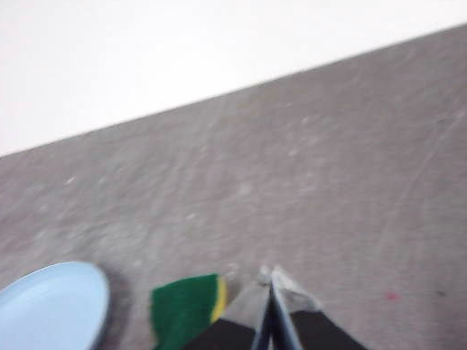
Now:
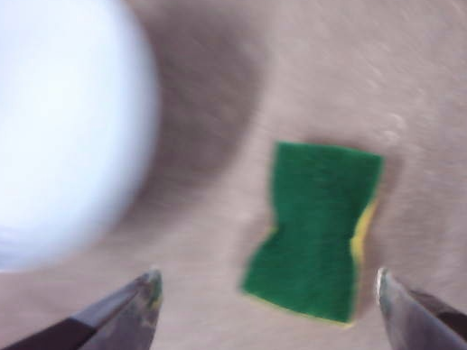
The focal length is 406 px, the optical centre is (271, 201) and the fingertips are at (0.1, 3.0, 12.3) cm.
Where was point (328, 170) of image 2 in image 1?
[184, 290]
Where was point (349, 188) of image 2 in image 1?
[199, 295]
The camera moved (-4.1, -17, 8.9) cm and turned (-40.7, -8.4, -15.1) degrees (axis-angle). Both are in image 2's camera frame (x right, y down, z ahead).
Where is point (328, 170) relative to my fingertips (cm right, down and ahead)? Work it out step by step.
Same point in image 1: (184, 290)
Lens distortion: small
Without the rotation = (184, 290) rotated by (40.7, 8.4, 15.1) degrees = (260, -35)
Parallax in y = -35 − 170 = -205 px
Pixels from centre = -35 − 201 = -236 px
Depth = (focal length × move down − pixels from centre × move ahead) / parallax = (406 × (-17) − (-236) × 8.9) / (-205) = (-6902 − (-2100.4)) / (-205) = -4801.6 / (-205) = 23.4 cm
Right of the camera = (x − centre x) × depth / focal length = (328 − 271) × 23.4 / 406 = 3.3 cm
Down from the camera = (y − centre y) × depth / focal length = (170 − 201) × 23.4 / 406 = -1.8 cm
From the fingertips = (right, down, depth) − fingertips = (3.3, -1.8, 23.4) − (0.1, 3.0, 12.3) = (3.2, -4.8, 11.1) cm
If I closed now, would that point be between the fingertips? no
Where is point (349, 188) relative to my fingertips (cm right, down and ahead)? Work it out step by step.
Same point in image 1: (199, 295)
Lens distortion: small
Without the rotation = (199, 295) rotated by (40.7, 8.4, 15.1) degrees = (275, -25)
Parallax in y = -25 − 188 = -213 px
Pixels from centre = -25 − 201 = -226 px
Depth = (focal length × move down − pixels from centre × move ahead) / parallax = (406 × (-17) − (-226) × 8.9) / (-213) = (-6902 − (-2011.4)) / (-213) = -4890.6 / (-213) = 23.0 cm
Right of the camera = (x − centre x) × depth / focal length = (349 − 271) × 23.0 / 406 = 4.4 cm
Down from the camera = (y − centre y) × depth / focal length = (188 − 201) × 23.0 / 406 = -0.7 cm
From the fingertips = (right, down, depth) − fingertips = (4.4, -0.7, 23.0) − (0.1, 3.0, 12.3) = (4.3, -3.7, 10.7) cm
If I closed now, would that point be between the fingertips? no
